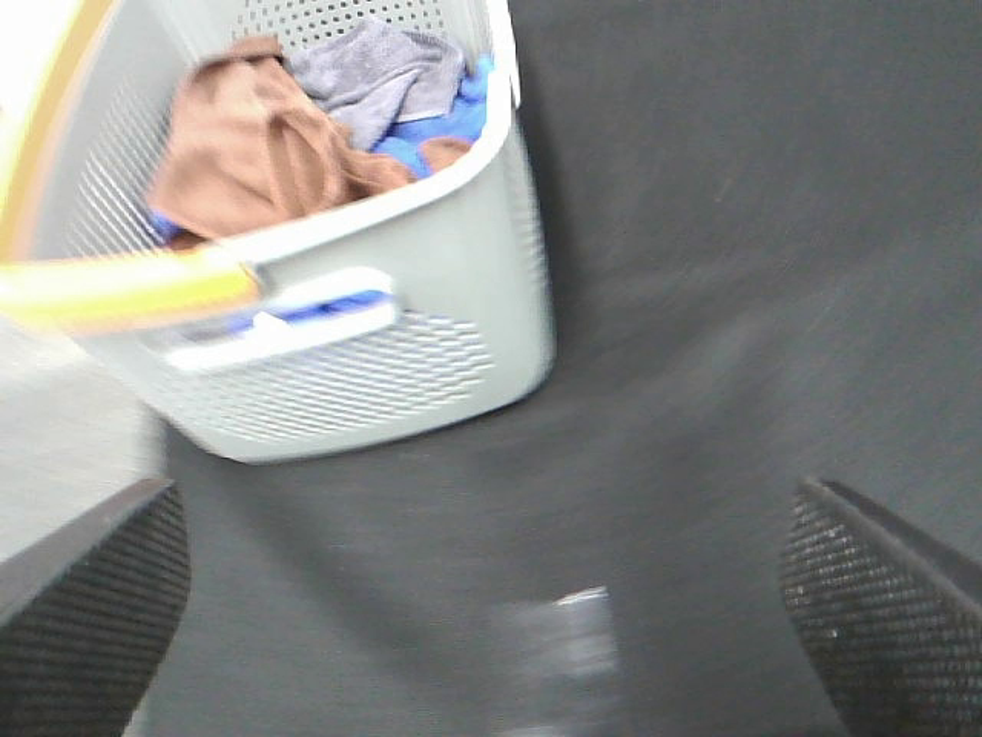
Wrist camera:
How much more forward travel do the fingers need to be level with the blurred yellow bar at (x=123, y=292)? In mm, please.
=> 200 mm.
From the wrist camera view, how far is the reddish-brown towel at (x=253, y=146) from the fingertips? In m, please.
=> 0.416 m.
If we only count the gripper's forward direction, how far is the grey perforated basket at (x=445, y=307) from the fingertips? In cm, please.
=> 24.0 cm.
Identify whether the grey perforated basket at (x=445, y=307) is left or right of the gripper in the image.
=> Left.
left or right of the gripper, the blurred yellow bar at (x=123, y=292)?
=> Left.
